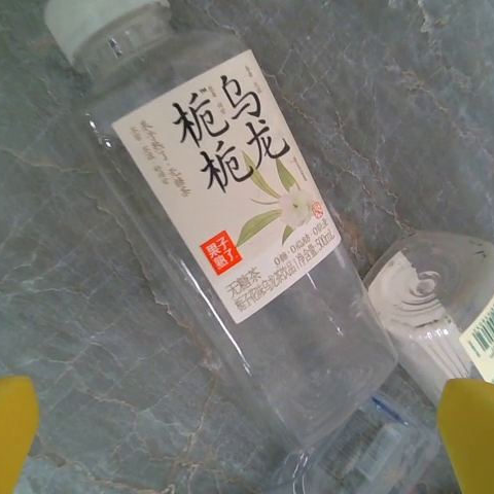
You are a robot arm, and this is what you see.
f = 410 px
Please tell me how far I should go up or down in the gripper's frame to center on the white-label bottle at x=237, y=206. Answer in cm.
up: 2.4 cm

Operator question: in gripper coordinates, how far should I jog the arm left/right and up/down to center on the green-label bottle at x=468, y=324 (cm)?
right: 9.6 cm, then down: 3.0 cm

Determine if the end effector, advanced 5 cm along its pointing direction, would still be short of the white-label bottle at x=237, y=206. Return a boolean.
true

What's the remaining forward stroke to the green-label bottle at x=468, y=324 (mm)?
around 69 mm

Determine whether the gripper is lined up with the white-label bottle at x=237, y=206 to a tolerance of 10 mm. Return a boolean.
false

